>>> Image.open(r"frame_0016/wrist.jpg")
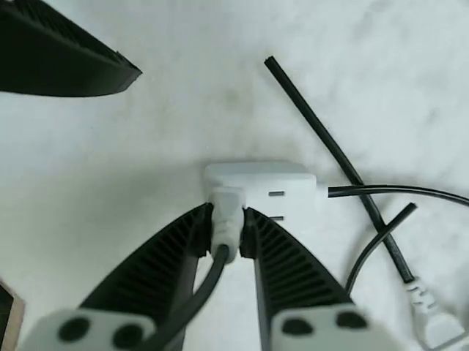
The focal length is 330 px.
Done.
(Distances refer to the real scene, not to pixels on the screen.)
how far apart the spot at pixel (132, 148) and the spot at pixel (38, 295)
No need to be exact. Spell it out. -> four inches
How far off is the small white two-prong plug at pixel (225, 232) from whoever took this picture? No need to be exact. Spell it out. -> five inches
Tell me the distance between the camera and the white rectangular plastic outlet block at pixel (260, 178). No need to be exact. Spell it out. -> six inches
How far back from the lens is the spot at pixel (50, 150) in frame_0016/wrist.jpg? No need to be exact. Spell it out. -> six inches
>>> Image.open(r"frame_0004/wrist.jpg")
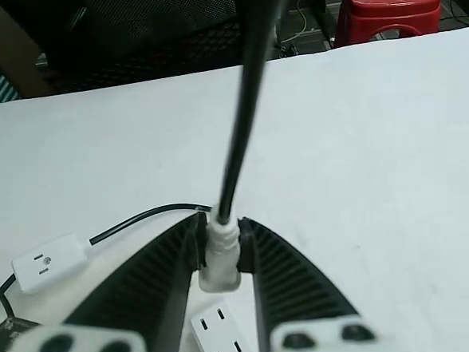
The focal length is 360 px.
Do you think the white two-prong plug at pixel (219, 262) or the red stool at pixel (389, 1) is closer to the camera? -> the white two-prong plug
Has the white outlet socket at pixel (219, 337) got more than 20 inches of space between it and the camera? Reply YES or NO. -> NO
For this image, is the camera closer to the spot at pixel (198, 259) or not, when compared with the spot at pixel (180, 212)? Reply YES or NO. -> YES
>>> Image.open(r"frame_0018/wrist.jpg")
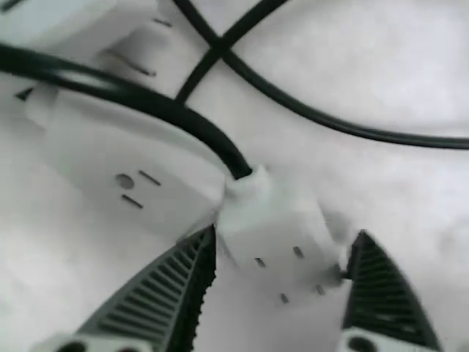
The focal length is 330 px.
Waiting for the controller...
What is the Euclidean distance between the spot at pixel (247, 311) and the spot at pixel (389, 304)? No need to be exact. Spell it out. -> three inches
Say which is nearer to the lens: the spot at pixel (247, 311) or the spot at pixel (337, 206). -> the spot at pixel (337, 206)
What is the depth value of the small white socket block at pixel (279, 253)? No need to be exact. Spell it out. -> five inches
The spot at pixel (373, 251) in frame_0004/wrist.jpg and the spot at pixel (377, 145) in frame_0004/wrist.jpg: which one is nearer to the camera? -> the spot at pixel (373, 251) in frame_0004/wrist.jpg
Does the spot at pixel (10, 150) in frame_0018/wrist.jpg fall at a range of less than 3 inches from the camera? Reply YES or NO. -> NO
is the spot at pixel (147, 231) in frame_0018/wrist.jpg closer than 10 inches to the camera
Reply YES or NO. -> YES
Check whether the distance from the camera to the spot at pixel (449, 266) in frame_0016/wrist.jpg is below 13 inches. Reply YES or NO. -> YES
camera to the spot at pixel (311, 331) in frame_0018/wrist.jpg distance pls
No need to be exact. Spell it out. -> six inches
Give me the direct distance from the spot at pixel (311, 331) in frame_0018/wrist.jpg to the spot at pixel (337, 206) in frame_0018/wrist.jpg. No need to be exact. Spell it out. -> three inches
